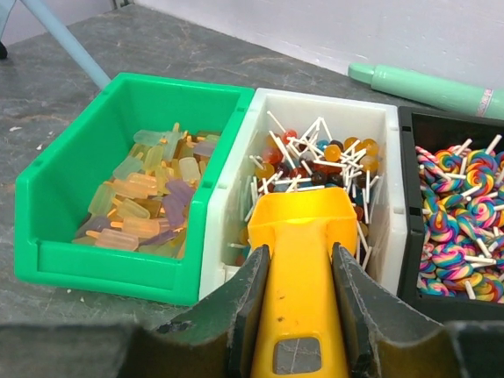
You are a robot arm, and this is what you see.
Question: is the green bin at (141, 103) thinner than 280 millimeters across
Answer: yes

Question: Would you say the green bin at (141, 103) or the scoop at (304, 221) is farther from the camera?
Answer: The green bin is the more distant one.

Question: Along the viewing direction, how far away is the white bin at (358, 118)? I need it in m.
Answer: Estimated at 0.318 meters.

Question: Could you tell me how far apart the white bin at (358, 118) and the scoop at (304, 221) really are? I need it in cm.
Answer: It comes to 17.6 centimeters.

